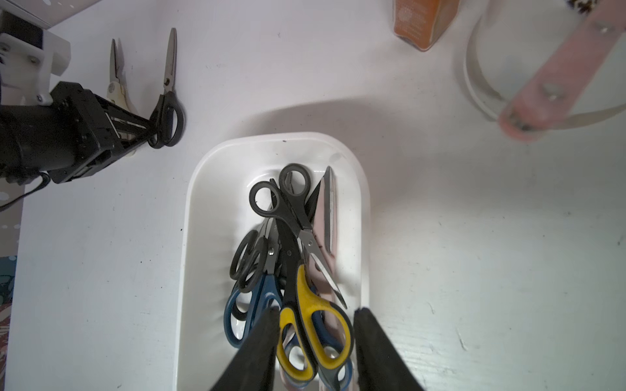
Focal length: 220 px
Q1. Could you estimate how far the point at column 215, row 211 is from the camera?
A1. 22.4 cm

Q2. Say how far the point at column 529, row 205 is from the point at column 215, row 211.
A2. 27.5 cm

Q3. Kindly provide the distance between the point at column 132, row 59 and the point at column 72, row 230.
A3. 27.3 cm

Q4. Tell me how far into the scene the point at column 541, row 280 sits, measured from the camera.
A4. 16.5 cm

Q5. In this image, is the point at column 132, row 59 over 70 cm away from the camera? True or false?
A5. False

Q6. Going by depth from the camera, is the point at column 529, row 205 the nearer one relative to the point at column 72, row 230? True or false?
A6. True

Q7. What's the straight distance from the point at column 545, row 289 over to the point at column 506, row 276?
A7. 2.5 cm

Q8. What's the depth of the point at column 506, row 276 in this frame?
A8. 17.2 cm

